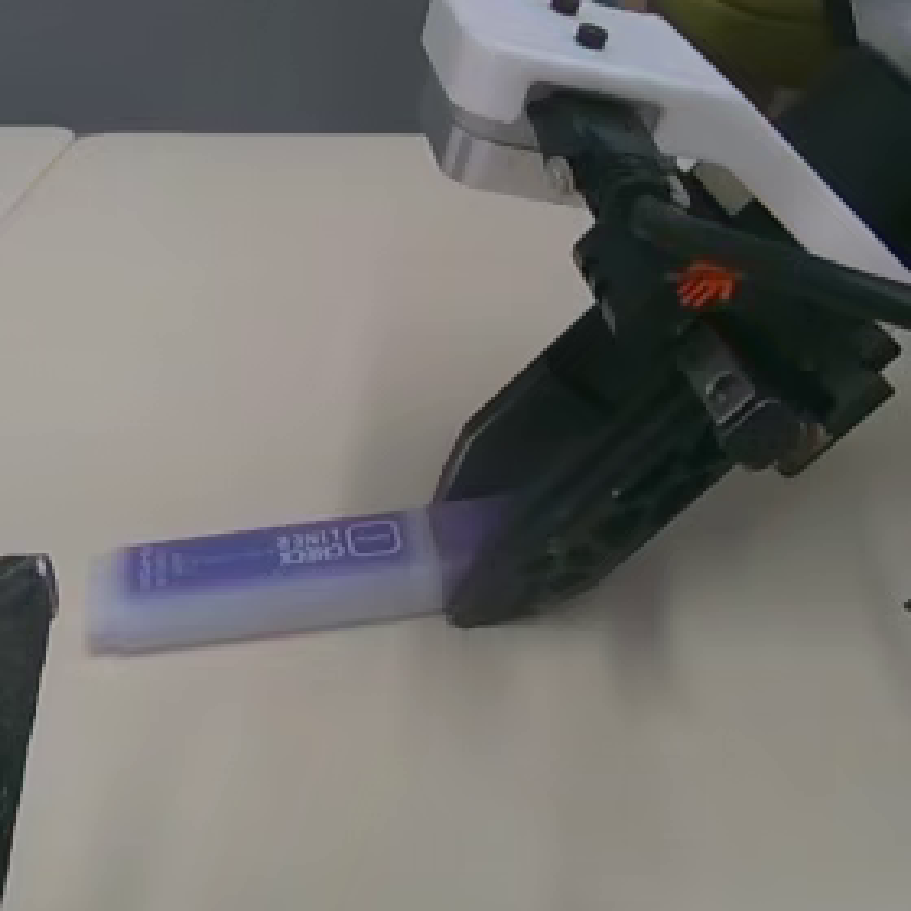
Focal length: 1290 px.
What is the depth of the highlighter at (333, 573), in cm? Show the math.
Physical size ~ 8.8 cm
Edge pixels: (90, 607), (477, 553)
Size in pixels = sqrt((477 - 90)**2 + (607 - 553)**2) = 391 px
Distance = focal length * physical size / size in pixels = 1290 * 8.8 / 391 = 29.0 cm
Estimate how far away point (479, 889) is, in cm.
23.1
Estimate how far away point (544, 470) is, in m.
0.27
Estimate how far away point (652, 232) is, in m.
0.19
